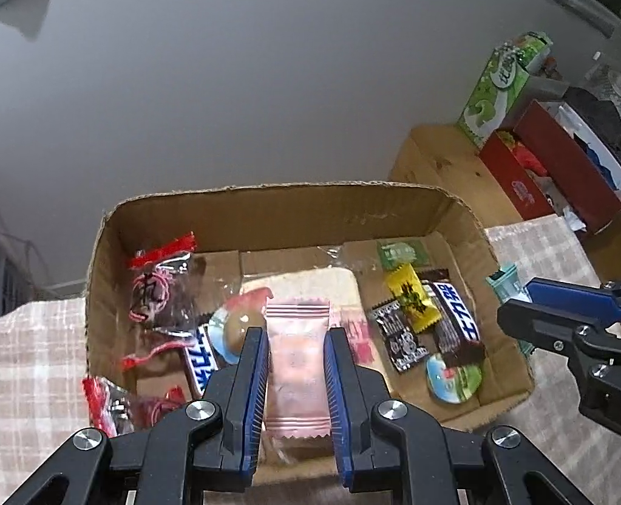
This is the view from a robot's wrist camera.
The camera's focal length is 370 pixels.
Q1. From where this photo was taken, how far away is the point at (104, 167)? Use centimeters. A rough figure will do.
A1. 61

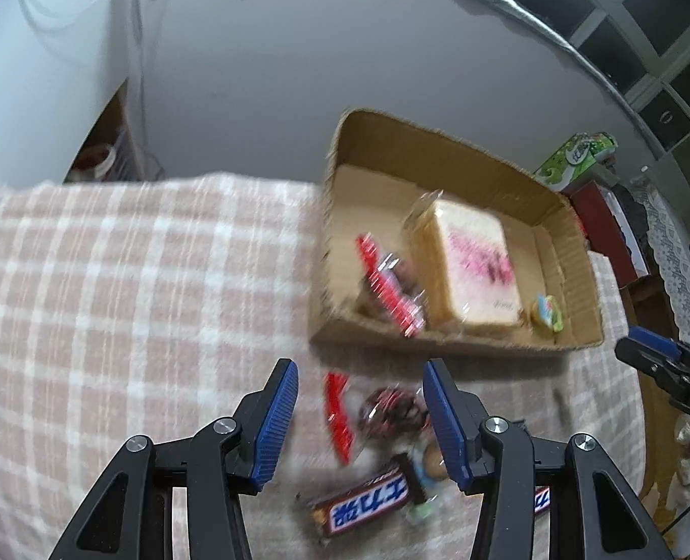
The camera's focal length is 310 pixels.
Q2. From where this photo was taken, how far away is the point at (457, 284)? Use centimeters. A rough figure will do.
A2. 20

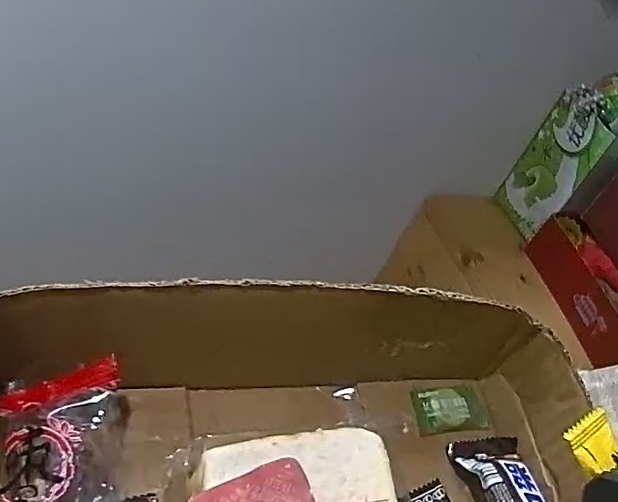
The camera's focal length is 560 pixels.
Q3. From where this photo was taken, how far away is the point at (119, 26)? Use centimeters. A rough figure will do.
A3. 49

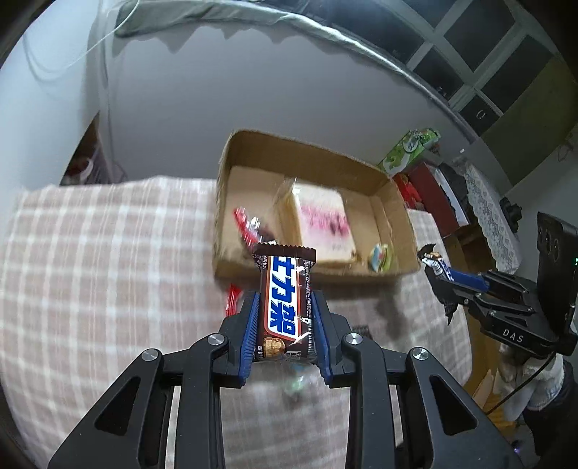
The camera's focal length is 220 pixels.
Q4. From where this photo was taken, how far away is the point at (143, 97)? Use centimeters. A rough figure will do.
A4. 43

